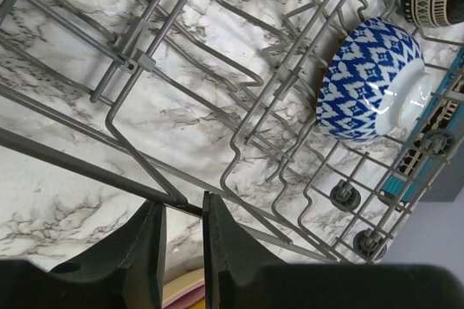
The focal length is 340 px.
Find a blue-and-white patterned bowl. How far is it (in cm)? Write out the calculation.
Location: (377, 86)
Endpoints: (351, 139), (405, 31)
Size in the image = sqrt((405 - 351)^2 + (139 - 31)^2) = 121 px
Actual size ≈ 9.6 cm
Distance = focal length * actual size / size in the image = 340 * 9.6 / 121 = 27.0 cm
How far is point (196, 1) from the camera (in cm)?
20.6
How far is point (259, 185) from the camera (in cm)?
33.7
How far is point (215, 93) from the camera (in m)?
0.249
